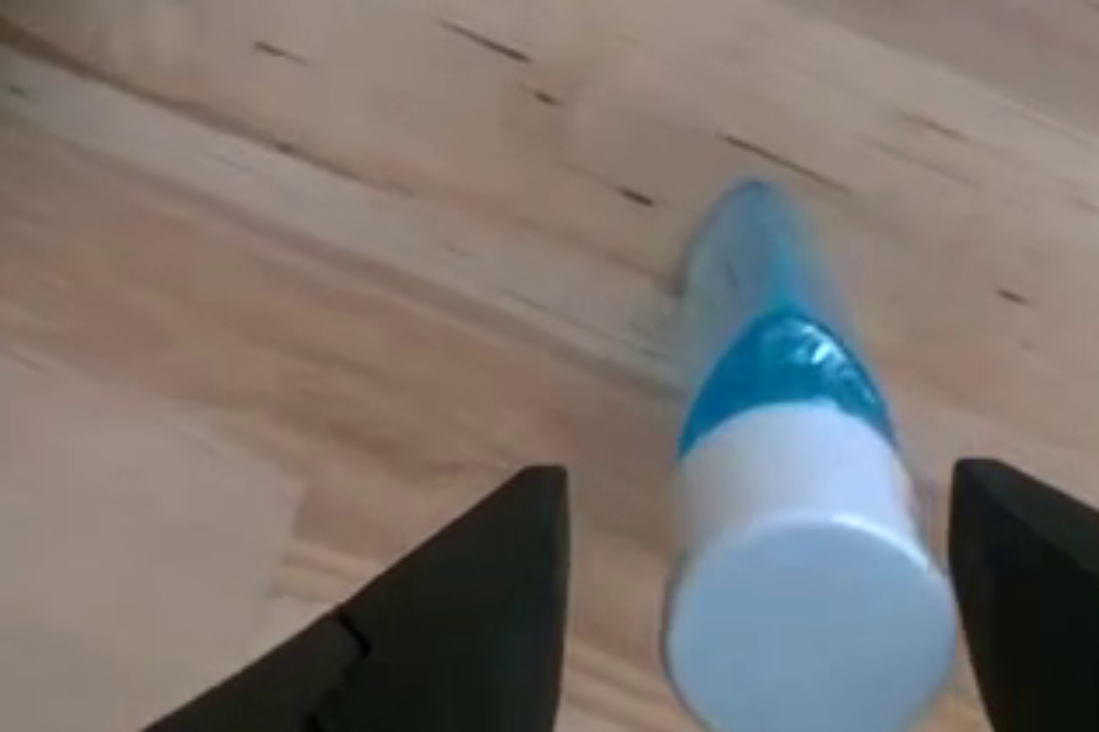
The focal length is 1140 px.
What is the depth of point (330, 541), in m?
0.182
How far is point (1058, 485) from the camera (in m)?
0.177
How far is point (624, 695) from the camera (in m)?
0.189
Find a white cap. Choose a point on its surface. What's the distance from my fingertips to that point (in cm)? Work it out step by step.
Where the fingertips would meet: at (780, 501), depth ≈ 10.9 cm
White cap: at (806, 611), depth ≈ 8.5 cm
Forward = object depth - fingertip depth = 8.5 - 10.9 = -2.4 cm
Right of the fingertips ≈ 0.0 cm
Down from the fingertips ≈ 0.4 cm
Straight-line distance = sqrt(forward^2 + right^2 + down^2) = sqrt((-2.4)^2 + 0.0^2 + 0.4^2) = 2.4 cm
